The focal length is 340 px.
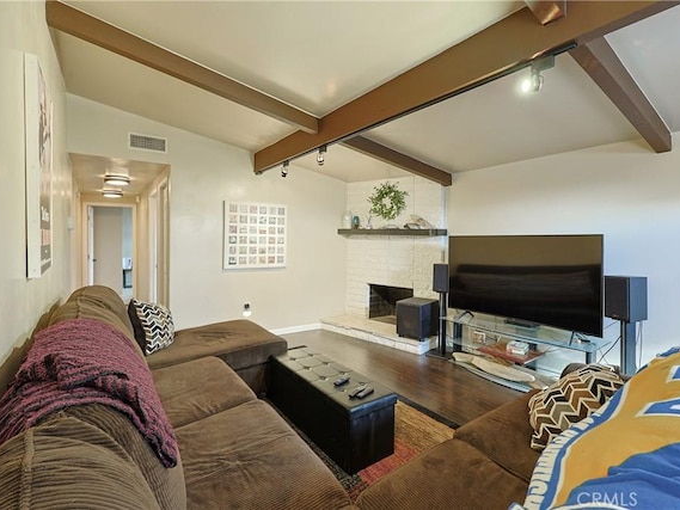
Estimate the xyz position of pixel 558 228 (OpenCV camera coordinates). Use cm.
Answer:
(222, -27, 336)

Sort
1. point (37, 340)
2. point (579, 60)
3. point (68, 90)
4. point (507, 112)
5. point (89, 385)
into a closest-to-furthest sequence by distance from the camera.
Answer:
1. point (89, 385)
2. point (37, 340)
3. point (579, 60)
4. point (507, 112)
5. point (68, 90)

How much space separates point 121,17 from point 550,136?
3349mm

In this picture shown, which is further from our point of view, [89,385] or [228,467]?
[228,467]

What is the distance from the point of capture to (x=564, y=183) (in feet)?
10.8

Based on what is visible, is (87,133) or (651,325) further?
(87,133)

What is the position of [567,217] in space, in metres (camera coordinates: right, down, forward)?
(2.27, -0.37, 3.30)

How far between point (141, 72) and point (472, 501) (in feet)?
11.7

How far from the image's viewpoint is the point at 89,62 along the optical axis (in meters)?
2.78

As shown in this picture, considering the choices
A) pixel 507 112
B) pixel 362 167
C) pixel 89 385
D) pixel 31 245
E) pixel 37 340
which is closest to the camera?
pixel 89 385

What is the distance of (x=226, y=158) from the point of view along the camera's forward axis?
14.8 ft

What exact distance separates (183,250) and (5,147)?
3.25 metres

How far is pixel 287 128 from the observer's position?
3.60m

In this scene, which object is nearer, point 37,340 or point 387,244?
point 37,340

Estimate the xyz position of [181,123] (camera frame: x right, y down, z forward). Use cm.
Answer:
(-182, -151, 397)

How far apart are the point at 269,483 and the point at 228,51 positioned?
96.4 inches

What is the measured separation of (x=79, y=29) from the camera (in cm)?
213

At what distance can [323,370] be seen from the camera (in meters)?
2.40

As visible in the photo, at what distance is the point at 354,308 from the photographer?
18.2 feet

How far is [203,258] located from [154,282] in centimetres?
183

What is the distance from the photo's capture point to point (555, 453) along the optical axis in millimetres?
971

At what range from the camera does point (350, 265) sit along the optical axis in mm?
5630

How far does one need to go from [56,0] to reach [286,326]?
4.06m
